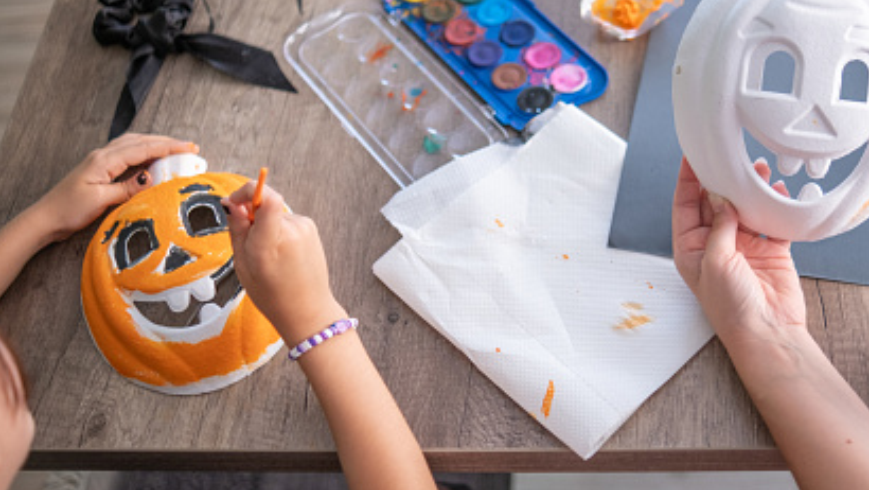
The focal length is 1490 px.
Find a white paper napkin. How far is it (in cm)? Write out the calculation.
Pixel: (543, 281)
Edge pixels: (450, 166), (645, 399)
Apparent span = √((645 - 450)² + (399 - 166)²) = 304 px
True span ≈ 22.4 cm
Distance = focal length × true span / apparent span = 1490 × 22.4 / 304 = 109.8 cm
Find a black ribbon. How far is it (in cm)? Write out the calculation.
Pixel: (166, 39)
Edge pixels: (94, 22), (293, 88)
Apparent span = √((293 - 94)² + (88 - 22)²) = 210 px
True span ≈ 17.1 cm
Distance = focal length × true span / apparent span = 1490 × 17.1 / 210 = 121.3 cm
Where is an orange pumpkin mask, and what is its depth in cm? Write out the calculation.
Pixel: (174, 287)
Edge pixels: (155, 164), (191, 393)
Apparent span = √((191 - 155)² + (393 - 164)²) = 232 px
True span ≈ 16.6 cm
Distance = focal length × true span / apparent span = 1490 × 16.6 / 232 = 106.6 cm
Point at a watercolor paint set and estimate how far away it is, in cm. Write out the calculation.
Pixel: (441, 64)
Edge pixels: (297, 68), (598, 64)
Apparent span = √((598 - 297)² + (68 - 64)²) = 301 px
True span ≈ 24.6 cm
Distance = focal length × true span / apparent span = 1490 × 24.6 / 301 = 121.8 cm
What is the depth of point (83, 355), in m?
1.07
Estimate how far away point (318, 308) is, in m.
1.04
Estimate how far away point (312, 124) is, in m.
1.19
